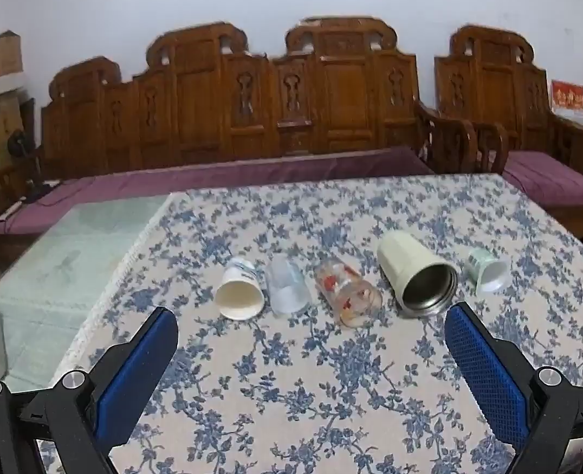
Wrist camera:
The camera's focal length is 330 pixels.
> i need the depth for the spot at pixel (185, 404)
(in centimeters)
Around 34.8 centimeters.
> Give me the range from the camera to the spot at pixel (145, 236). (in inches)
Close to 27.9 inches.
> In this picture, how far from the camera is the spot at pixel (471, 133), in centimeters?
Looks like 89.3 centimeters.
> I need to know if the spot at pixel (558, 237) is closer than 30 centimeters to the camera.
No
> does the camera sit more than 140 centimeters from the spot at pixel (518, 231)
No
